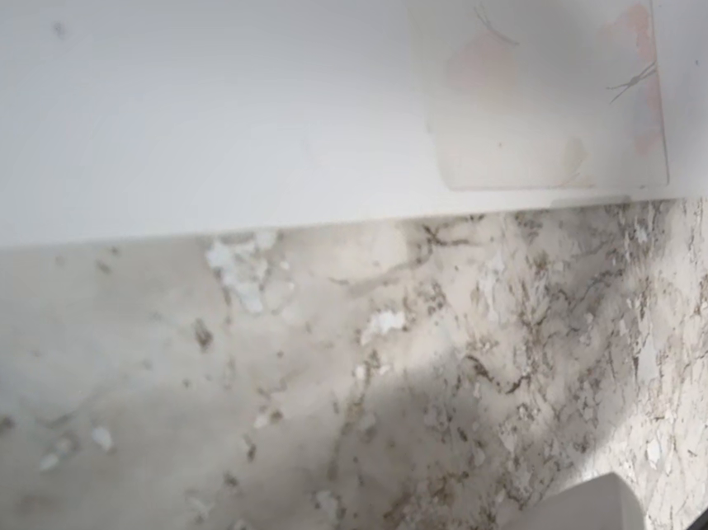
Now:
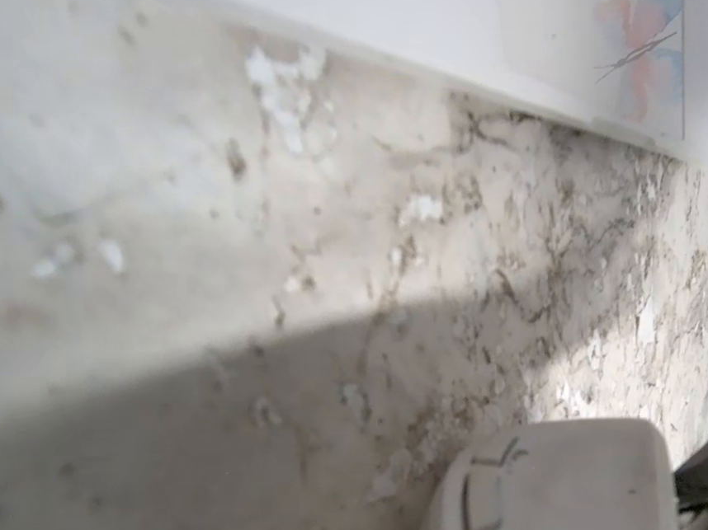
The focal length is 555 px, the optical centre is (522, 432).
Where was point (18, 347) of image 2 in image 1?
[32, 525]
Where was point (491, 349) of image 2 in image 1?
[467, 428]
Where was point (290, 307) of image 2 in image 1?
[260, 439]
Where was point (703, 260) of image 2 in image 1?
out of view
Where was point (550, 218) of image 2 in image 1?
[523, 294]
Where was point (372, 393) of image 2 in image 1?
[345, 493]
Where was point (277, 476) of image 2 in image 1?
out of view
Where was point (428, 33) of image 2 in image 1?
[366, 188]
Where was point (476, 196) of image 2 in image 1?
[439, 297]
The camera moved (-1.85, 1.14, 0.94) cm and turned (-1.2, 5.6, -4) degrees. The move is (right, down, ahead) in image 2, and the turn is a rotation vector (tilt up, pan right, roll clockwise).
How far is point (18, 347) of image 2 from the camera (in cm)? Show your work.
Match in image 1: (32, 525)
Lens distortion: small
Corrected for the turn = (32, 525) rotated by (1.2, -5.6, 4) degrees = (-78, 482)
Disparity in y = 482 − 347 = 135 px
Pixels from centre = 482 − 432 = 50 px
Depth = (focal length × move down − pixels from centre × move ahead) / disparity = (555 × 1.14 − 50 × 0.94) / 135 = (632.7 − 47) / 135 = 585.7 / 135 = 4.3 cm
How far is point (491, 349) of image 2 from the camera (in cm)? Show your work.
Match in image 1: (467, 428)
Lens distortion: small
Corrected for the turn = (467, 428) rotated by (1.2, -5.6, 4) degrees = (412, 410)
Disparity in x = 412 − 491 = -79 px
Pixels from centre = 412 − 522 = -110 px
Depth = (focal length × move right − pixels from centre × move ahead) / disparity = (555 × (-1.85) − (-110) × 0.94) / (-79) = (-1026.75 − (-103.4)) / (-79) = -923.35 / (-79) = 11.7 cm
